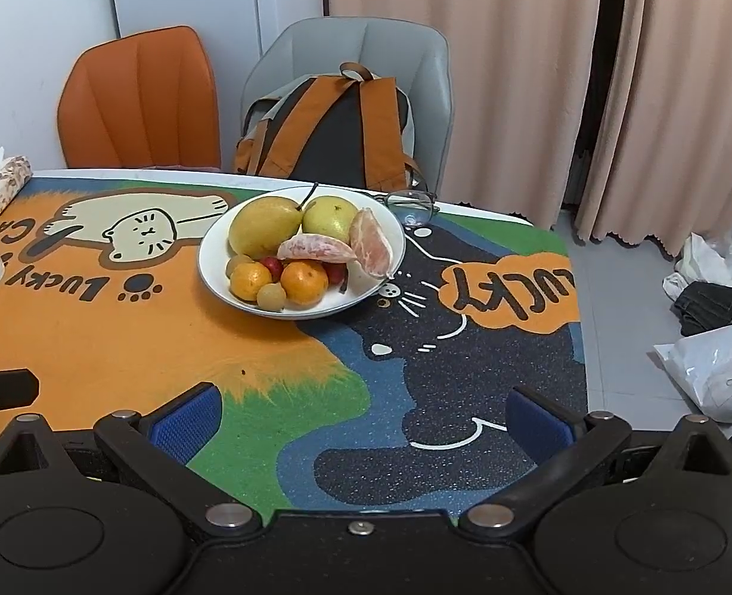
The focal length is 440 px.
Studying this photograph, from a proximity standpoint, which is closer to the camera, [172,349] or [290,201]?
[172,349]

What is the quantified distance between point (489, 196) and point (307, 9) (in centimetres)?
99.7

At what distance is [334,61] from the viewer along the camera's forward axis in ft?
2.835

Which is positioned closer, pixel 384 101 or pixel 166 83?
pixel 384 101

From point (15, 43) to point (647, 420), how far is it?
205.3cm

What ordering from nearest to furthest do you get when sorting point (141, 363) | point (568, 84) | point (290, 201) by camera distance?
point (141, 363), point (290, 201), point (568, 84)

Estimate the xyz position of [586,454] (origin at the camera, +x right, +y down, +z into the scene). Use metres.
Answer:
(0.041, 0.030, 0.072)

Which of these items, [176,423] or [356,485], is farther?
[356,485]

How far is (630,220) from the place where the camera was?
5.222ft

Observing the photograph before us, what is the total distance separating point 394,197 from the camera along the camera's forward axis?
21.38 inches

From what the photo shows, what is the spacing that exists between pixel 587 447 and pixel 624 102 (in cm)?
161.6

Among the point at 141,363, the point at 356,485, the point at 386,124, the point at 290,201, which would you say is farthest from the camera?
the point at 386,124

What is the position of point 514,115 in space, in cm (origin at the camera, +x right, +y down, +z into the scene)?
(53.8, -65.4, 145.1)

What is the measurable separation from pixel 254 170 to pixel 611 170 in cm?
134.1

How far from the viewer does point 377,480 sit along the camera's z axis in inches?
11.91

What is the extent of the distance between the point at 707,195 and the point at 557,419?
1930 mm

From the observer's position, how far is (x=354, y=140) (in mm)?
771

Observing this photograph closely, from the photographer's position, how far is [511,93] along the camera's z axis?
1.388 meters

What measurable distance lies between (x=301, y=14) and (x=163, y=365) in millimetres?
1199

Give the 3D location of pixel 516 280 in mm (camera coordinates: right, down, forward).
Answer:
(160, -17, 454)

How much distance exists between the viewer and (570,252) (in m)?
1.667

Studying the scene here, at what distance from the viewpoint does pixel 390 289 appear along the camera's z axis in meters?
0.446

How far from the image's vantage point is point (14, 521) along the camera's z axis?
0.141 feet
